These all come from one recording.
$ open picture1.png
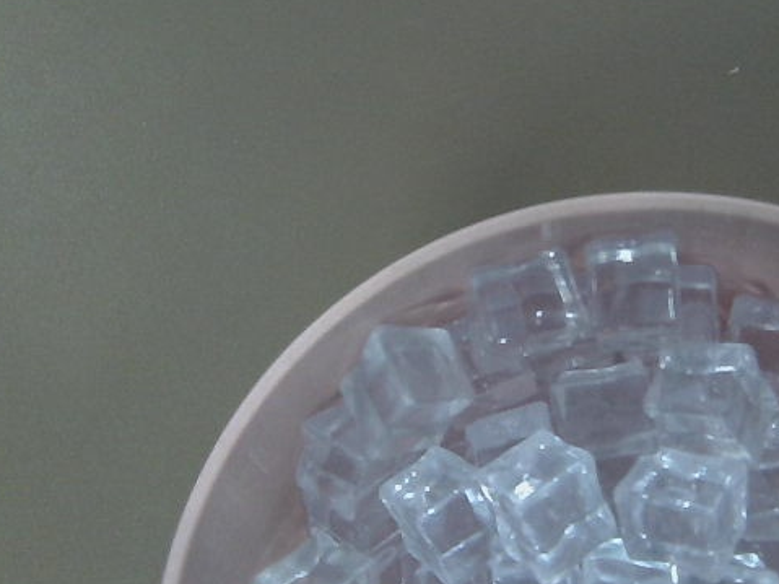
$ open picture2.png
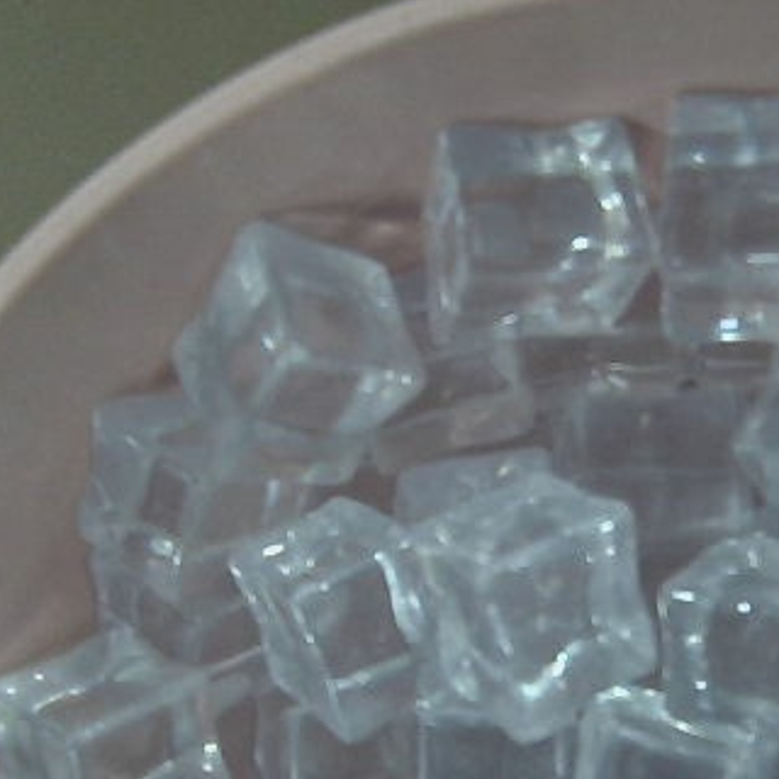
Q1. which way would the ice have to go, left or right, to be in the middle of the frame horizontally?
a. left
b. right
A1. a

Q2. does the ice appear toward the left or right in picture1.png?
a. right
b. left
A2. a

